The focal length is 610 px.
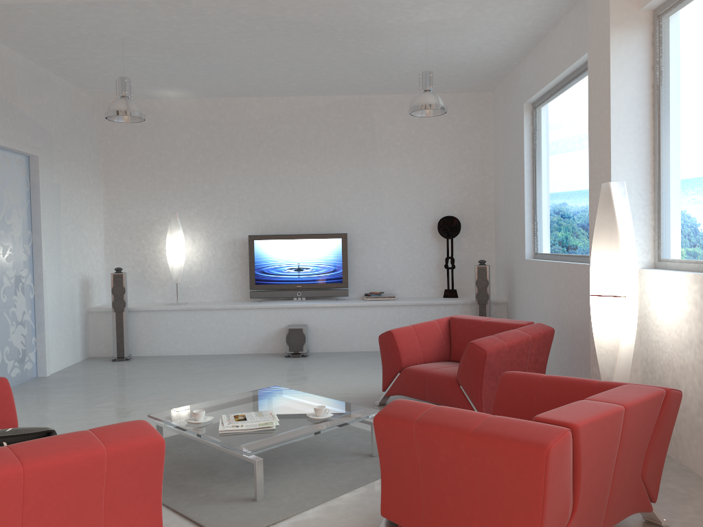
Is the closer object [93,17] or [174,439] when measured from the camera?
[174,439]

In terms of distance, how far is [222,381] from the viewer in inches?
253

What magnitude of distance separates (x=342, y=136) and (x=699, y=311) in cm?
579

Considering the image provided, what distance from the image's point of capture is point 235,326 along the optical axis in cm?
802

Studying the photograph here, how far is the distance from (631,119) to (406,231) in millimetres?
4507

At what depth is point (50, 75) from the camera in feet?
23.3

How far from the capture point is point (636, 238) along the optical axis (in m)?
4.30

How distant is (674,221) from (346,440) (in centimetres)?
271

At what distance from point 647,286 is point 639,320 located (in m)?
0.27

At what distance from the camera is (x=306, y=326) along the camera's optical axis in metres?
7.76

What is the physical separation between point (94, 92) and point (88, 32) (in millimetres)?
2424

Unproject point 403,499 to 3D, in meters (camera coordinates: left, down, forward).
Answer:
(-0.23, 1.06, 2.75)

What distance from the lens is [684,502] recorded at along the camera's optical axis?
325 centimetres

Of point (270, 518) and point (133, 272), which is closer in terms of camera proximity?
point (270, 518)

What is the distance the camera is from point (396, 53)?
6.70 meters

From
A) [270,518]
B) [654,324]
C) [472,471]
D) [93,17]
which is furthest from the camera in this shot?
[93,17]

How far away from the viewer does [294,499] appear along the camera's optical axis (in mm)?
3372

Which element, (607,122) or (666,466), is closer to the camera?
(666,466)

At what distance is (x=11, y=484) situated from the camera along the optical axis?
6.86 ft

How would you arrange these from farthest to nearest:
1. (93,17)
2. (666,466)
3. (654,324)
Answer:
(93,17) > (654,324) > (666,466)

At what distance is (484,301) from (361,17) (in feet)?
12.4

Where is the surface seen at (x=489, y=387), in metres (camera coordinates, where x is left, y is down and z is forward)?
(-1.01, 0.91, 4.49)

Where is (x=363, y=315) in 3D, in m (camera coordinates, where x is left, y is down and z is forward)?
(-0.16, 0.68, 8.02)
